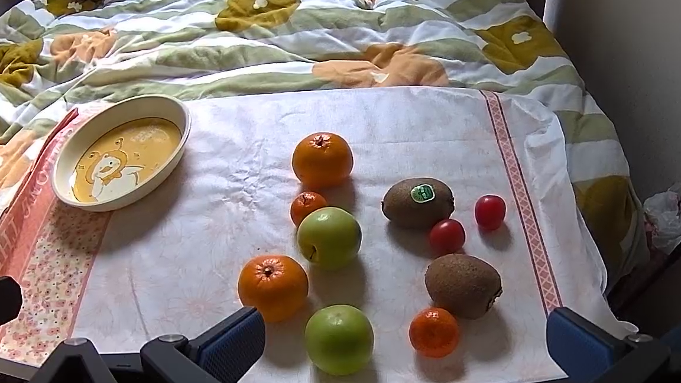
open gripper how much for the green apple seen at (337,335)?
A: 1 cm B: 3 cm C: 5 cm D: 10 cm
C: 5 cm
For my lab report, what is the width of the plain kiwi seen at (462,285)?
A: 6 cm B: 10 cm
A: 6 cm
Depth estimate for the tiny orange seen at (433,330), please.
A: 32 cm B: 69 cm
A: 32 cm
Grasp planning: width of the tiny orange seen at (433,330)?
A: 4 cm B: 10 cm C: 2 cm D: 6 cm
A: 4 cm
